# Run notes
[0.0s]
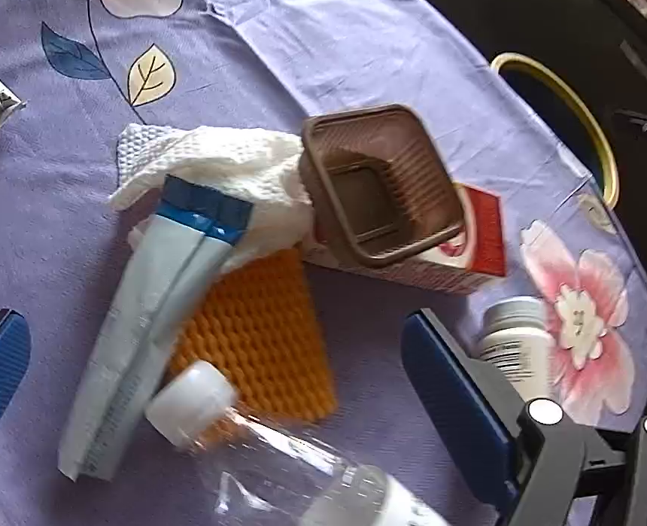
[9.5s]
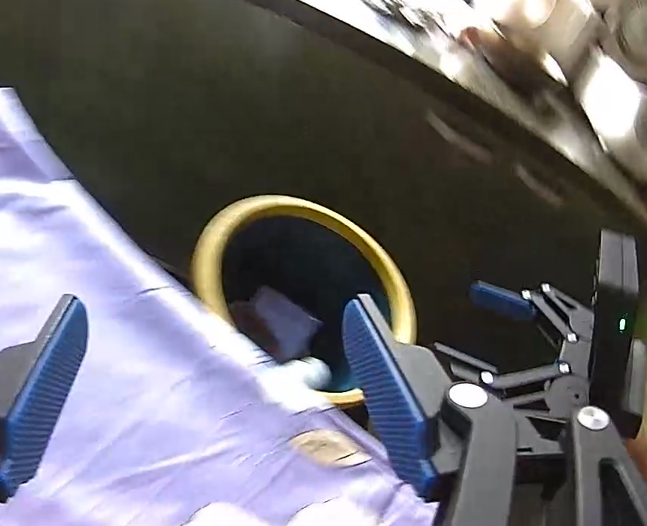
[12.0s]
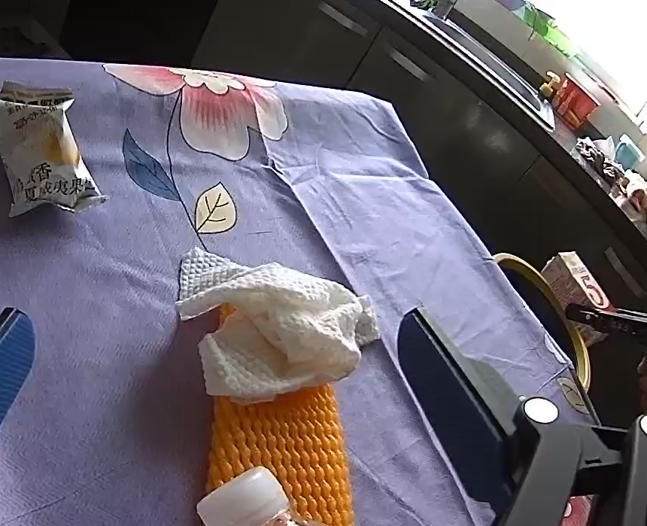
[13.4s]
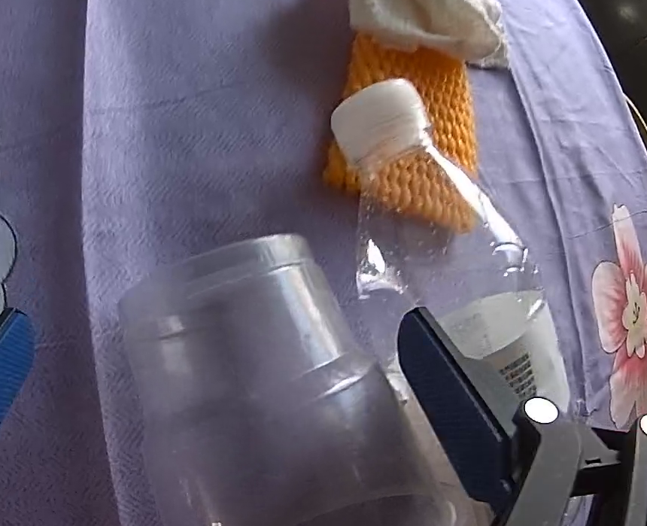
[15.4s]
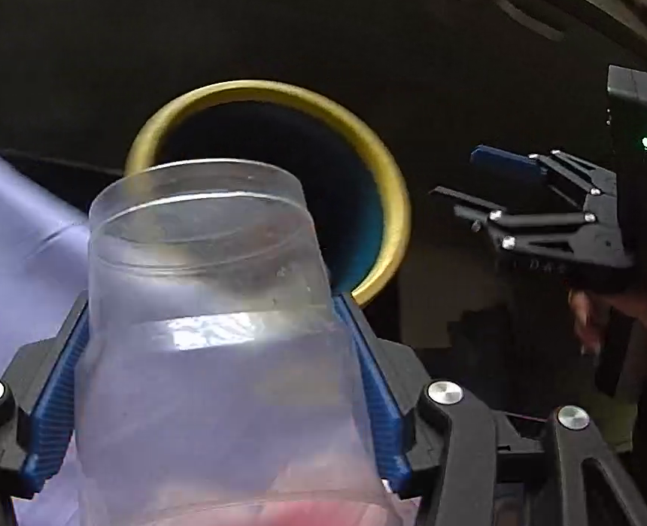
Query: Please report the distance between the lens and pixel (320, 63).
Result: 0.682 meters
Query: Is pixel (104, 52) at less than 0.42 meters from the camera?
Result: No
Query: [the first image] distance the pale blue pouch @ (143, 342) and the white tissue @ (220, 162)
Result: 0.081 meters
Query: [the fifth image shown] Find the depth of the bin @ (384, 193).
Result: 0.411 meters
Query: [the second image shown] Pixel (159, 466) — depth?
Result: 0.249 meters
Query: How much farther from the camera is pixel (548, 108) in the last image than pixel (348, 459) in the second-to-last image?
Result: 0.665 meters
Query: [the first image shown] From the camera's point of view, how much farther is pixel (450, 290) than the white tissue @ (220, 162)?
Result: 0.073 meters
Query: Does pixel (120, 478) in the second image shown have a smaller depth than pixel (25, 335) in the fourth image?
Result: No
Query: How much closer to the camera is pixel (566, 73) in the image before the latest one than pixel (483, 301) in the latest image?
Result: 0.877 meters
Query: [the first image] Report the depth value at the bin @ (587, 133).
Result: 0.556 meters
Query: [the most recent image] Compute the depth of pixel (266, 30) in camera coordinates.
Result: 0.621 meters
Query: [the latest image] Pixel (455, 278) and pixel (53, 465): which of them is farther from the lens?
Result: Pixel (455, 278)
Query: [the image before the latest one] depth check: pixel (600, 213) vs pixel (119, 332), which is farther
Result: Pixel (600, 213)
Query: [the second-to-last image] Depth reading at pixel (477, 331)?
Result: 0.130 meters
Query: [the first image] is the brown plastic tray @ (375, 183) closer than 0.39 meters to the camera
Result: Yes
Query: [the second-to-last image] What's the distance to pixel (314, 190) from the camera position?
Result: 0.169 meters
